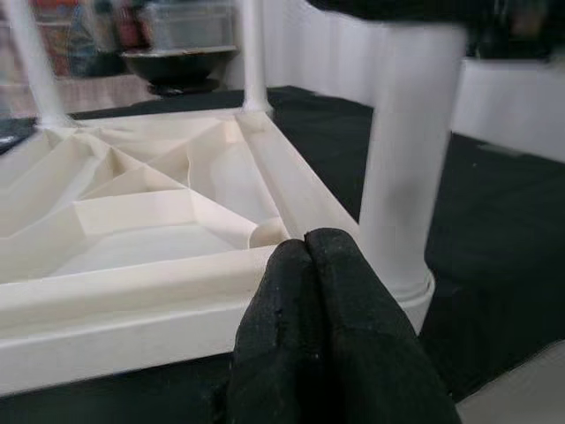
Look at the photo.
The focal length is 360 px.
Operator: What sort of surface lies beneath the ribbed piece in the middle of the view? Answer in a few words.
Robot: A dark, cloth-like surface
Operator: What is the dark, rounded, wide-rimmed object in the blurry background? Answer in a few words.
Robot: A dark bowl
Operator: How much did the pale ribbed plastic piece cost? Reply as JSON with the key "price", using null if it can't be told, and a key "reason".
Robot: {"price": null, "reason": "The photo doesn't show what it cost."}
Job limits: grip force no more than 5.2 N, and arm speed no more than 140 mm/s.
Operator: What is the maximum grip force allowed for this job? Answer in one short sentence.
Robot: The maximum grip force is 5.2 N.
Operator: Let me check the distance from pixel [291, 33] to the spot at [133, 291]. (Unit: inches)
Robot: 33
